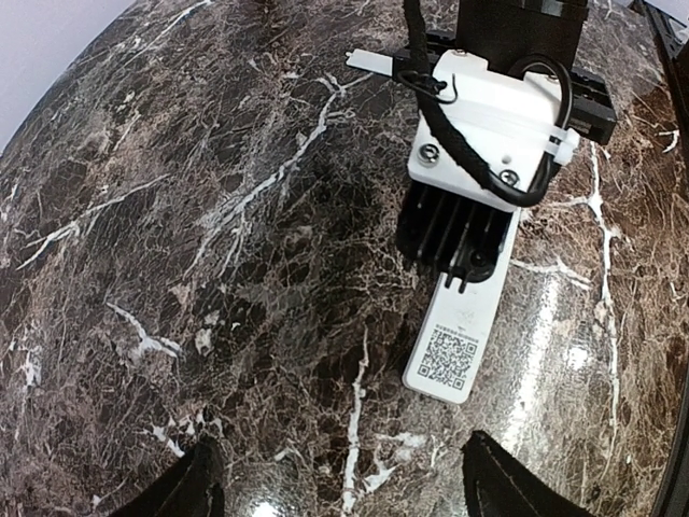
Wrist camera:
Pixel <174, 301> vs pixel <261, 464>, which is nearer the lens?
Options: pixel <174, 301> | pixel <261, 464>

pixel <261, 464>

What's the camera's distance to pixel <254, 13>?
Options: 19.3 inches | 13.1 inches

13.1 inches

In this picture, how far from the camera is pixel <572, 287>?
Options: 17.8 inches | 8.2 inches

8.2 inches

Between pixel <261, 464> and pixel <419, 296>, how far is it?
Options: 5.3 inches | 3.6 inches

5.3 inches

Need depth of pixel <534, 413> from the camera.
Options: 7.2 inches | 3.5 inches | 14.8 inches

7.2 inches

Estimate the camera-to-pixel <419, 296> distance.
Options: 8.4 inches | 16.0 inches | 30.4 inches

8.4 inches

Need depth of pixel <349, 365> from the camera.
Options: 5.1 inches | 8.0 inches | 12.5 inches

8.0 inches

